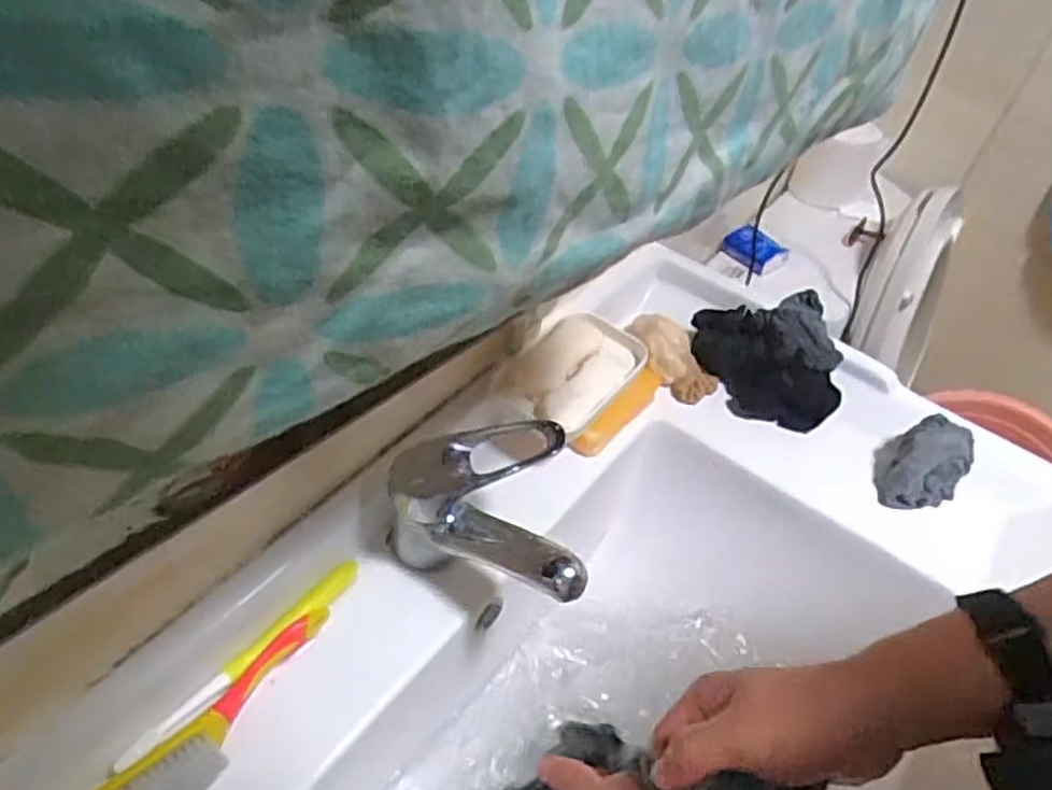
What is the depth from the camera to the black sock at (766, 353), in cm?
68.3
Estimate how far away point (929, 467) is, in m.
0.599
